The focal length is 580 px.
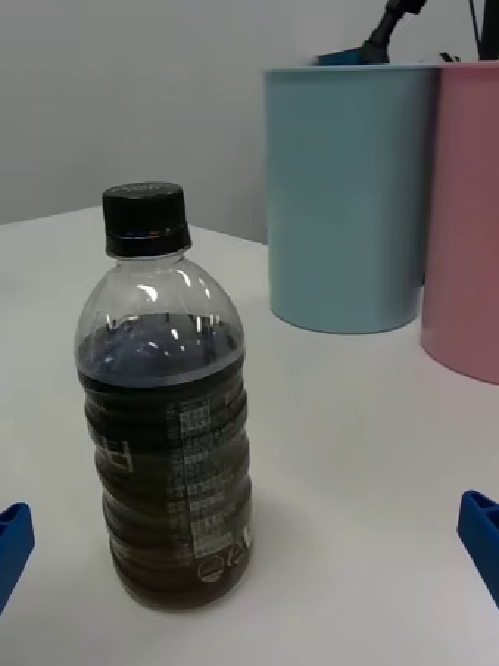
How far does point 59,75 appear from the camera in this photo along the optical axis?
139.0cm

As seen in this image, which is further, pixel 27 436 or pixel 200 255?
pixel 200 255

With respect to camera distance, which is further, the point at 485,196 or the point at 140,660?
the point at 485,196

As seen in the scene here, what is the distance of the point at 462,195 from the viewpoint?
1.354ft

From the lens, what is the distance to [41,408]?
1.386 feet

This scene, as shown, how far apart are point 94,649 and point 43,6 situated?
144.6 centimetres

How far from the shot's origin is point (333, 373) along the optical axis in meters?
0.464

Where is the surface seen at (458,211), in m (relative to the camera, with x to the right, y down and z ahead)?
(0.150, -0.087, 0.420)

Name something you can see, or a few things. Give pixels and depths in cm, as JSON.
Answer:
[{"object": "bottle", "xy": [170, 405], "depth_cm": 21.4}]

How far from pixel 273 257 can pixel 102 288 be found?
346mm

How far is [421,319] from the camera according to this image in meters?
0.511

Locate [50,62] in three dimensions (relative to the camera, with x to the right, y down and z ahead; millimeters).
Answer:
(-468, -636, 1367)

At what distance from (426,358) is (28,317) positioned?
15.18 inches

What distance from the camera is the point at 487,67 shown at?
36.9 centimetres

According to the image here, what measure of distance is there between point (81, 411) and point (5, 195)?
1.137m

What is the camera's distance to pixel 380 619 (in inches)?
9.93

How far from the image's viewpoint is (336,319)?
52.5 cm

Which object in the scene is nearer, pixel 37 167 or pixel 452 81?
pixel 452 81
